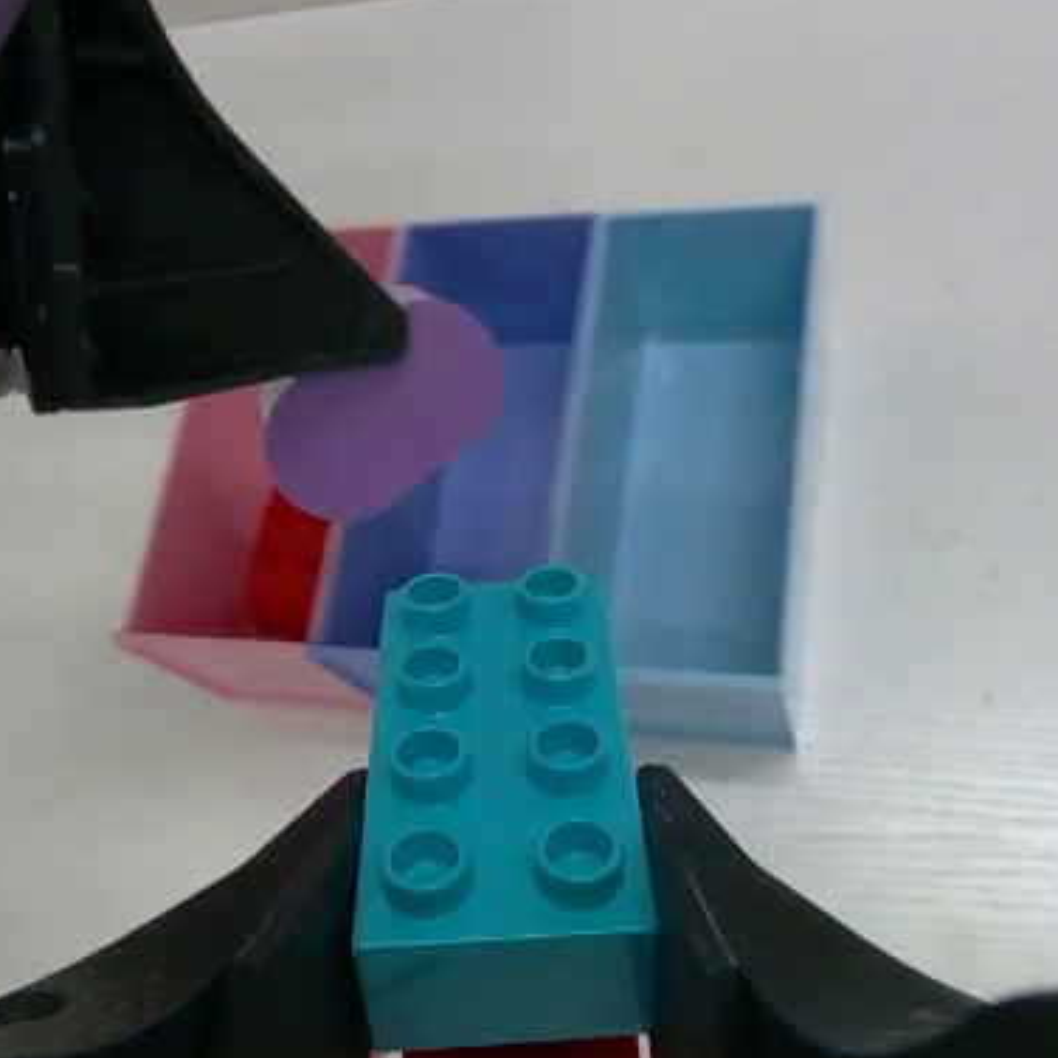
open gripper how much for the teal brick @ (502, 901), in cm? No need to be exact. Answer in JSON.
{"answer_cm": 3}
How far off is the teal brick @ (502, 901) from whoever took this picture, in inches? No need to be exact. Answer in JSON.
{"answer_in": 5}
